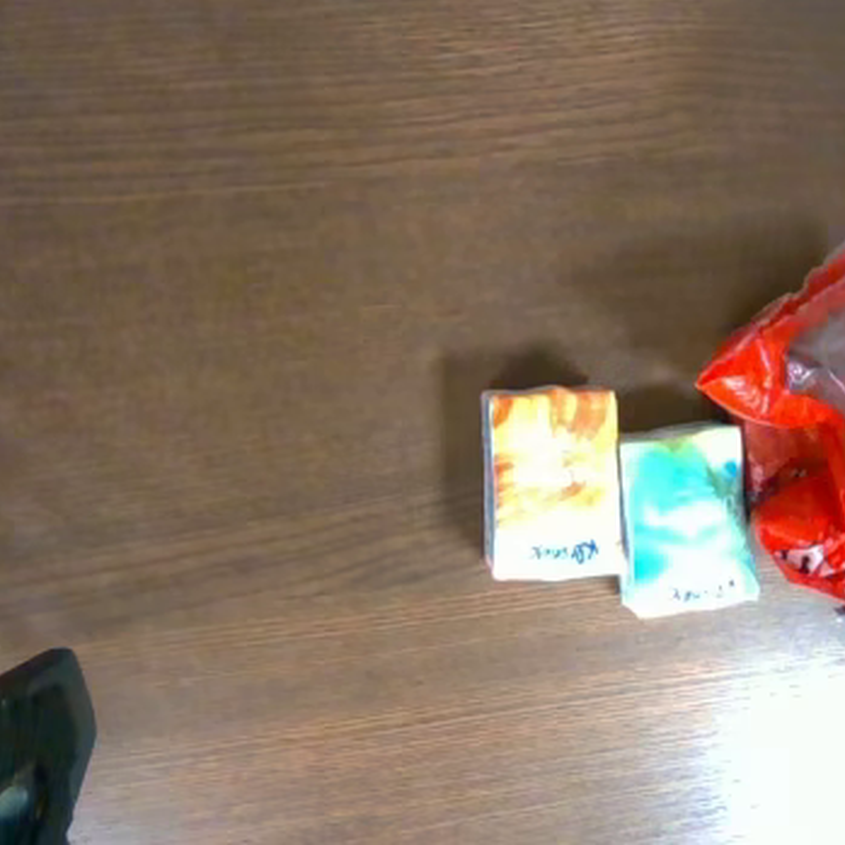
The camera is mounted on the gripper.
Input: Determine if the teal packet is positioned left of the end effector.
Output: nope
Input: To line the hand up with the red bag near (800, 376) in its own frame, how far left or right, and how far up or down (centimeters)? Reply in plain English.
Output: Move the gripper 12.9 cm right and 5.5 cm down.
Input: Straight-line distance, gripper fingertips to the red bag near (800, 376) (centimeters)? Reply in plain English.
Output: That's about 26.2 cm.
